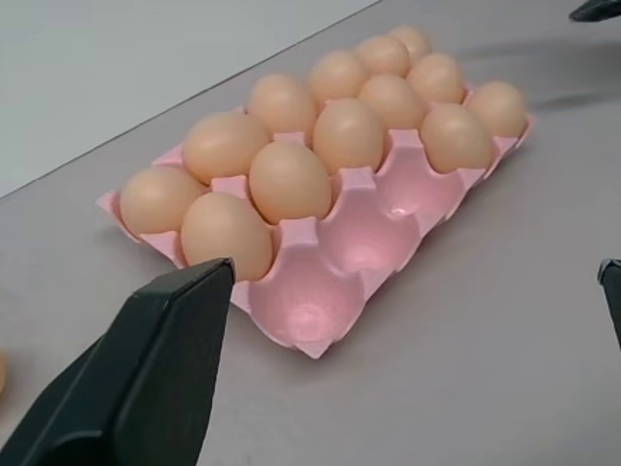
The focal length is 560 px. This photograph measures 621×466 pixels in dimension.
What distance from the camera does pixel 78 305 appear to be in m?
0.254

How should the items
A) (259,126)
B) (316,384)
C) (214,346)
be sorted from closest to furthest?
(214,346) → (316,384) → (259,126)

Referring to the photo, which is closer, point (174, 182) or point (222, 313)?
point (222, 313)

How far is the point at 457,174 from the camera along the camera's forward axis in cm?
28.2

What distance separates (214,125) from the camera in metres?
0.277

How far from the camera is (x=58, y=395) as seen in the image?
6.5cm

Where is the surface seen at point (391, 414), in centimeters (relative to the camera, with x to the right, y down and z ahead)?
(3.2, 7.2, 21.7)

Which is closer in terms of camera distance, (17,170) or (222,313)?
(222,313)

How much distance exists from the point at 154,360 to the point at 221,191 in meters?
0.183

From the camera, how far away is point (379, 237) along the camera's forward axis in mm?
261

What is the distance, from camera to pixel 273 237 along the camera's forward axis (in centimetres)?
25.3

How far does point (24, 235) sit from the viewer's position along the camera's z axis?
0.281 m

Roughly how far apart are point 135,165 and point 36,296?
0.097m

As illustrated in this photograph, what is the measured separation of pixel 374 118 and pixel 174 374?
239 millimetres

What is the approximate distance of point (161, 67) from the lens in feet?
1.277

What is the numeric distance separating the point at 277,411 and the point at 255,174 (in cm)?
10.6

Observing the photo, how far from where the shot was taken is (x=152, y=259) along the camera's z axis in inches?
10.86

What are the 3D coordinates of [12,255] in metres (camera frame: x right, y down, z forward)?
(-0.139, 0.011, 0.272)

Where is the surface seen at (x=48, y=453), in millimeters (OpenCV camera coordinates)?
(-27, 23, 59)

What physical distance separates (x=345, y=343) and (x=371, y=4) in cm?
34.4

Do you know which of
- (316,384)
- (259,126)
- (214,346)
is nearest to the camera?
(214,346)

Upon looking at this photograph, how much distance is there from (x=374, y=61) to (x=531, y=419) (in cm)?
23.3

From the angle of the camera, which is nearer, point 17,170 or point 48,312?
point 48,312
